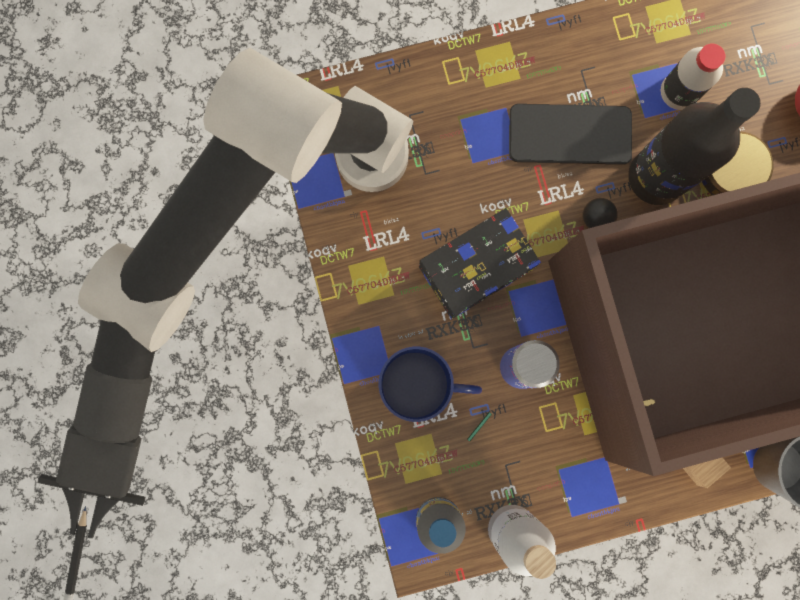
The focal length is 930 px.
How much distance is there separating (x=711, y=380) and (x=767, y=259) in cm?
17.1

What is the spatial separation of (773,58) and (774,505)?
945 millimetres

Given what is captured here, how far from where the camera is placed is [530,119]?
46.75 inches

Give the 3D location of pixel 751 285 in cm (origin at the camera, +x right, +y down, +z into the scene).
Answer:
(44.5, -1.8, 117.1)

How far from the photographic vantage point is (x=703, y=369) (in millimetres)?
1160

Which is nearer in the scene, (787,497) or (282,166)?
(282,166)

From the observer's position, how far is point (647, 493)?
3.765ft

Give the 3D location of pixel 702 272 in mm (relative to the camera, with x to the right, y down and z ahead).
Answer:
(384, -35, 1173)

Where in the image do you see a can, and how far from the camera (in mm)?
(530, 365), 1030 mm

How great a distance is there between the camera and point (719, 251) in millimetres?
1176

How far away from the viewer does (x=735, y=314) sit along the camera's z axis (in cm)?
116.7

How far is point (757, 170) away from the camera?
1.154 m

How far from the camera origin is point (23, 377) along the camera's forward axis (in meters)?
1.804

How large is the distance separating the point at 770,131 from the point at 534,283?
366 mm

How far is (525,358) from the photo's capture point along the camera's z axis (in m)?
1.031

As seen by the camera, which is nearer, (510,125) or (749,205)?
(749,205)

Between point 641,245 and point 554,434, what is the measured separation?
0.264 m

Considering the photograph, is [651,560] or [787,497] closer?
[787,497]
